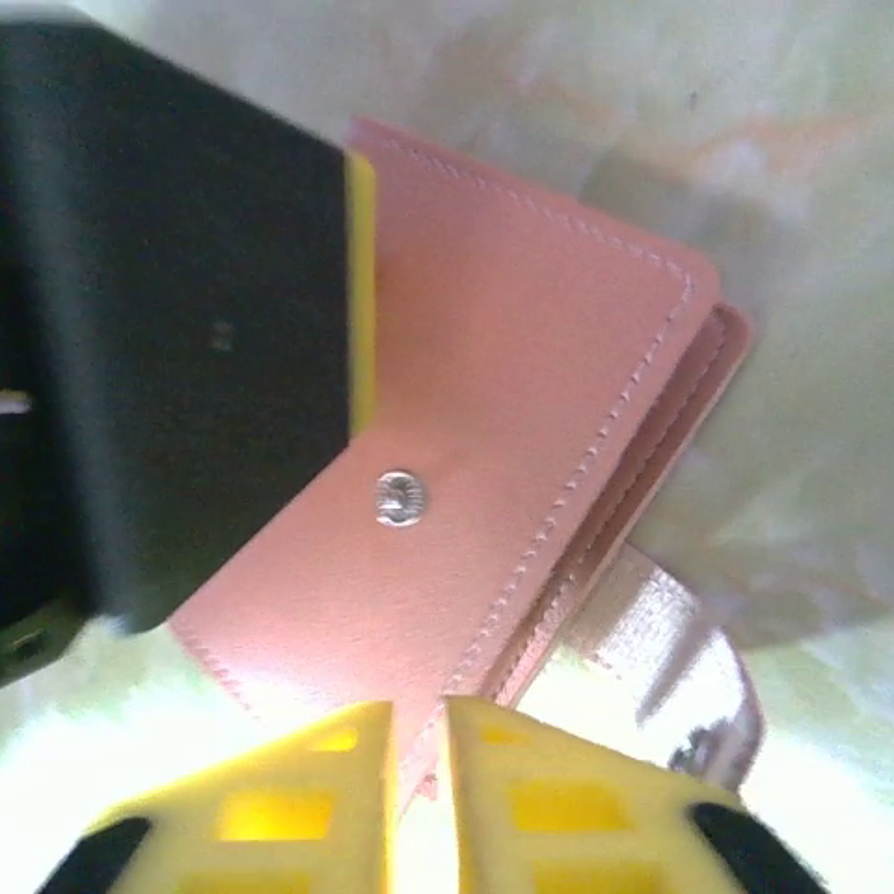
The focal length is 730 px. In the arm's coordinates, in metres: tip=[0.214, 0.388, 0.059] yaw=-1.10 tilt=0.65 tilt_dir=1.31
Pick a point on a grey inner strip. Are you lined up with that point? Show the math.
Grey inner strip: pixel (678, 656)
Going straight down, the gripper lands at: (511, 662)
Error right in the picture ≈ 0.025 m
Error up in the picture ≈ 0.001 m
Picture right, in the arm's axes = (cos(yaw), sin(yaw)) = (cos(-1.10), sin(-1.10)) = (0.454, -0.891)
Picture up, in the arm's axes = (-sin(yaw), cos(yaw)) = (0.891, 0.454)
Move = error right × picture right + error up × picture up = 0.025 × (0.454, -0.891) + 0.001 × (0.891, 0.454) = (0.012, -0.022) m
New position = tip + move = (0.214, 0.388) + (0.012, -0.022) = (0.226, 0.366) m
Distance to move = √(0.012² + (-0.022)²) = 0.025 m
Lined up (within 0.02 m)? 0.025 ≥ 0.02, so no
